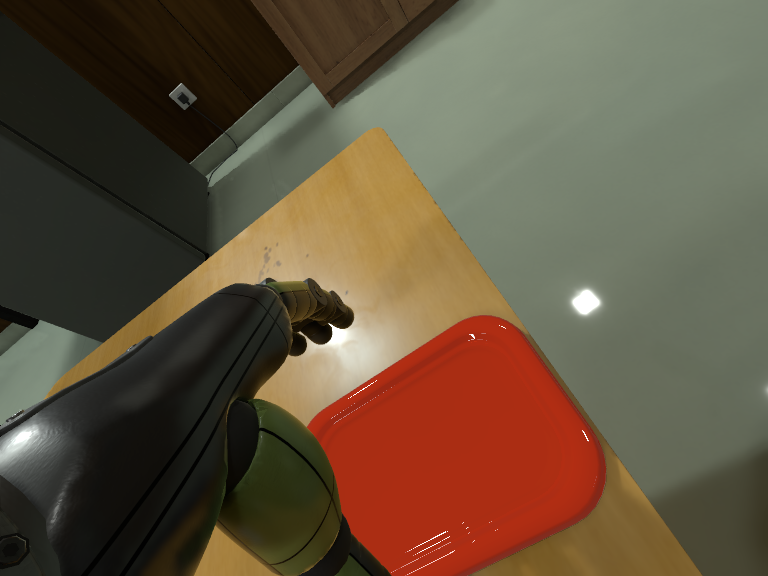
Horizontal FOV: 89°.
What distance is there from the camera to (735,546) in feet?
1.512

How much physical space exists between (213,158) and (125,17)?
63.3 centimetres

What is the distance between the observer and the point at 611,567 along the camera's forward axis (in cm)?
15.9

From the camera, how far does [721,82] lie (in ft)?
2.498

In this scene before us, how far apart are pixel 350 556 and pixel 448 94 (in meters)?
1.341

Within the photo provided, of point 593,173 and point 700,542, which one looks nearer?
point 700,542

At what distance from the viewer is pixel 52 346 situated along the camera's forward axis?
2.025 m

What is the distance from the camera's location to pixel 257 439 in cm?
9.2

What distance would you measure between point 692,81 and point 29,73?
6.095ft

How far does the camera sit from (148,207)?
1369 mm

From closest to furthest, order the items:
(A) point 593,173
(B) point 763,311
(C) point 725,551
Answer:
(C) point 725,551 < (B) point 763,311 < (A) point 593,173

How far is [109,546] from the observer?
5.8 centimetres

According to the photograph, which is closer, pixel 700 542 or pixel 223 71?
pixel 700 542

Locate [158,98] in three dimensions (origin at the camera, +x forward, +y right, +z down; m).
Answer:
(1.767, -1.027, -0.863)

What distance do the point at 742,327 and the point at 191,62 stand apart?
2.075 meters

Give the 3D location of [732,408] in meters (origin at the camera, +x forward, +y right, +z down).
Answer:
(0.522, 0.469, 0.162)

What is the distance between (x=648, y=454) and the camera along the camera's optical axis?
54.4 cm

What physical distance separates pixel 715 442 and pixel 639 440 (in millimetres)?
85

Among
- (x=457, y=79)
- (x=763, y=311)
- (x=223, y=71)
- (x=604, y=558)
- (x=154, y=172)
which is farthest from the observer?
(x=223, y=71)

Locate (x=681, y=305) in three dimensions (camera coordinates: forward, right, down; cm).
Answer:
(61.2, 46.9, 2.8)

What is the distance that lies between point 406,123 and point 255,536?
134.1 cm

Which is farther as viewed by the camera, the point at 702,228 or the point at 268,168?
the point at 268,168

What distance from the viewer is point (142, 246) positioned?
1.345m
